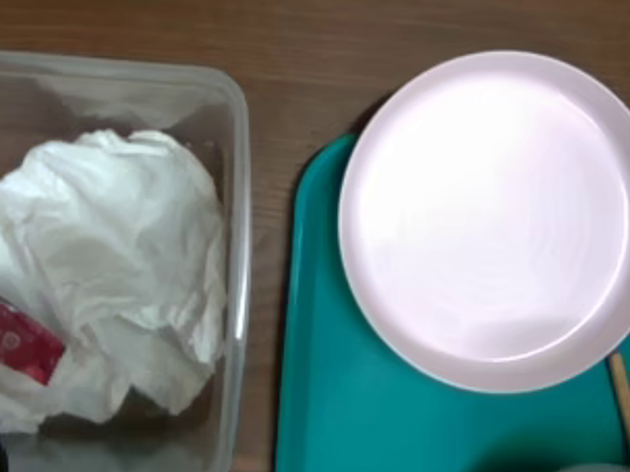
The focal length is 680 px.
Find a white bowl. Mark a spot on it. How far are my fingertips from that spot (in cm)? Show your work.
Where the fingertips would meet: at (322, 454), depth ≈ 9.5 cm
White bowl: at (504, 201), depth ≈ 38.9 cm
Ahead = object depth - fingertip depth = 38.9 - 9.5 = 29.4 cm
Right of the fingertips ≈ 10.2 cm
Down from the fingertips ≈ -4.2 cm
Distance = sqrt(ahead^2 + right^2 + down^2) = sqrt(29.4^2 + 10.2^2 + (-4.2)^2) = 31.4 cm
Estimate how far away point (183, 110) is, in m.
0.332
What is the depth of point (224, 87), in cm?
28.8
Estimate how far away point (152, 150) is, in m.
0.360
